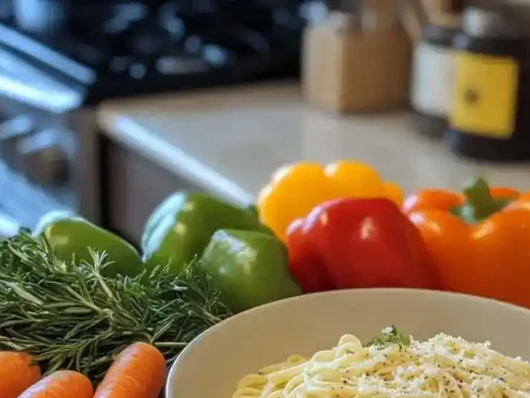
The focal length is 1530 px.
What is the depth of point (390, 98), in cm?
137.5
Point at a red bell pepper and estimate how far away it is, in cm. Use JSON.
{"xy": [357, 247], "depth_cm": 81.1}
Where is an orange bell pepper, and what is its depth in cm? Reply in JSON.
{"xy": [499, 243], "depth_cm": 84.0}
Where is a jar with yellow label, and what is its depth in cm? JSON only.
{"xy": [499, 86], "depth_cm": 118.9}
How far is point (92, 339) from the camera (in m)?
0.74
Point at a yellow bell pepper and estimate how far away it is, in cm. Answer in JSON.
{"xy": [319, 190], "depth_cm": 92.0}
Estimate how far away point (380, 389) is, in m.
0.67
